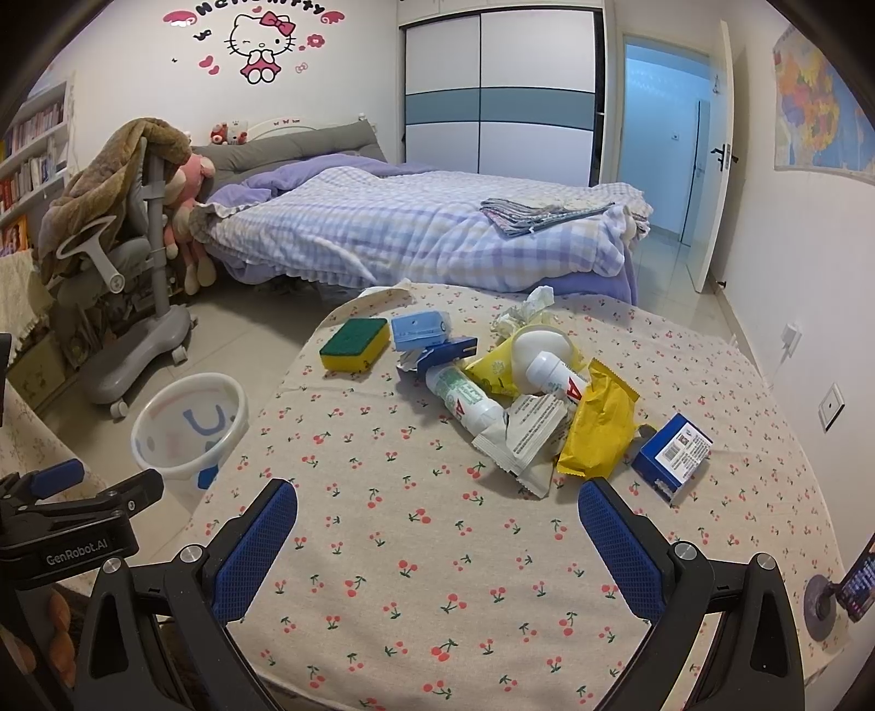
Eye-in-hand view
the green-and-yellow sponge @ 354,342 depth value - 15.2 in
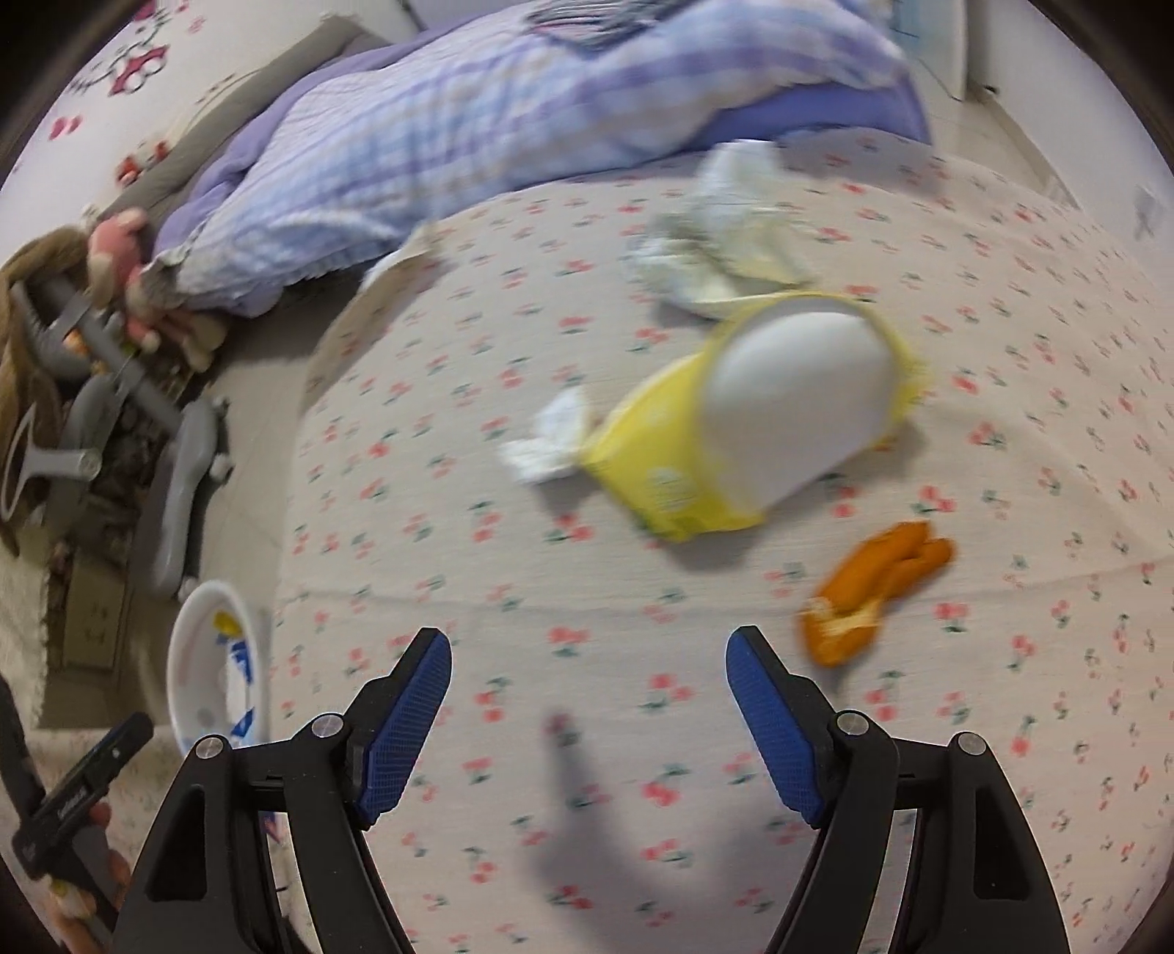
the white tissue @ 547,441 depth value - 7.3 in
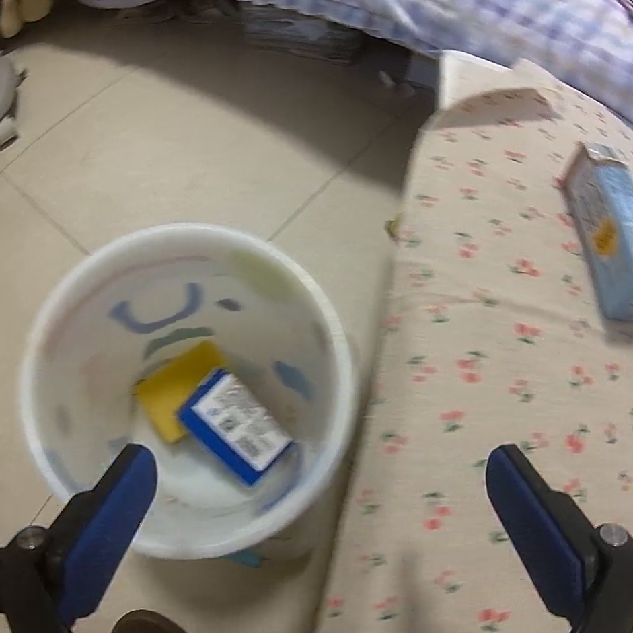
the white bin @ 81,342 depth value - 9.3 in
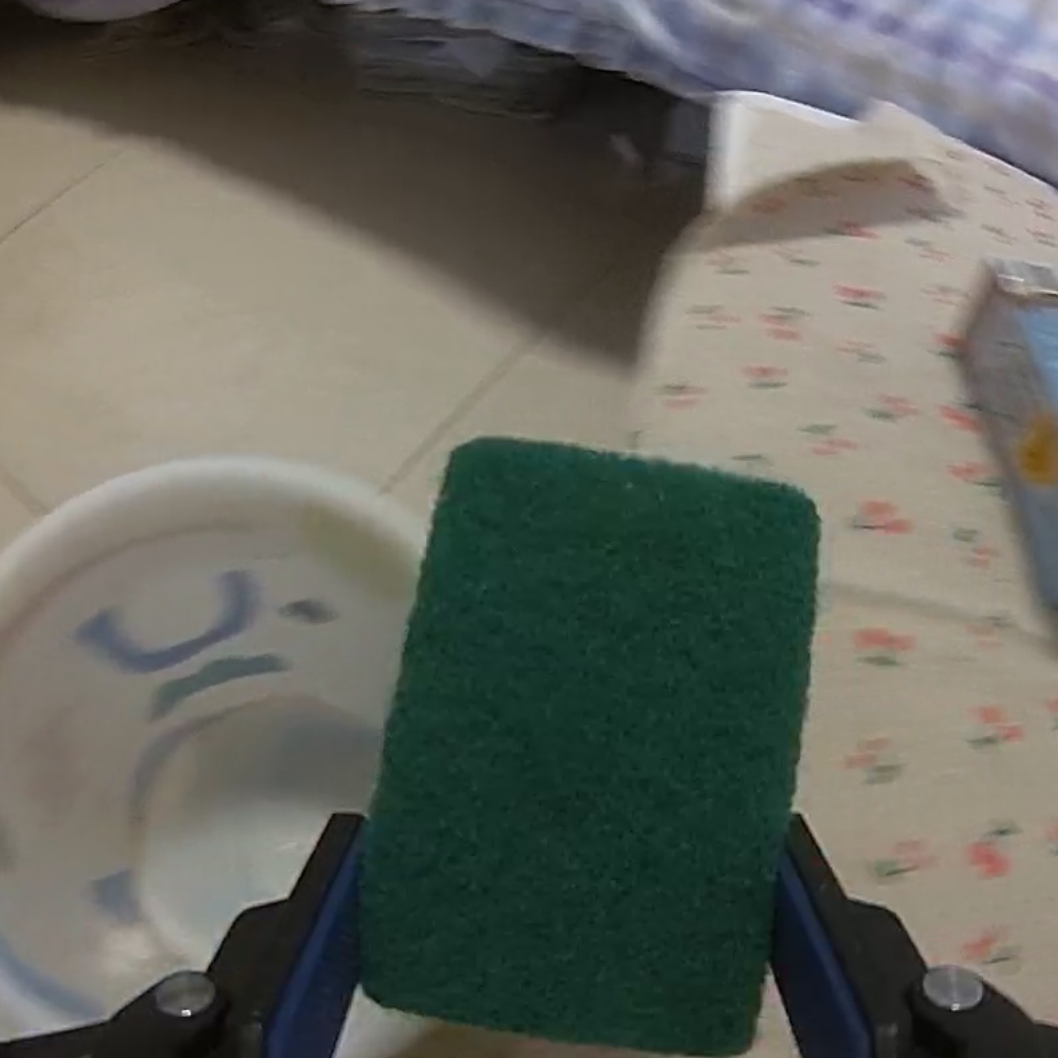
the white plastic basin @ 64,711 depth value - 10.3 in
